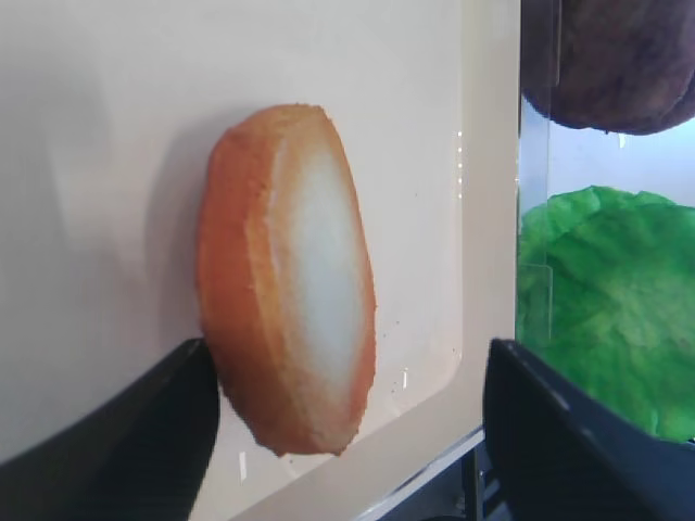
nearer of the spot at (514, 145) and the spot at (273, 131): the spot at (273, 131)
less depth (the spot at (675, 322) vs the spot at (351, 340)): the spot at (351, 340)
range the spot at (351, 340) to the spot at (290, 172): 4.5 cm
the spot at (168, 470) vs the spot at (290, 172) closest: the spot at (168, 470)
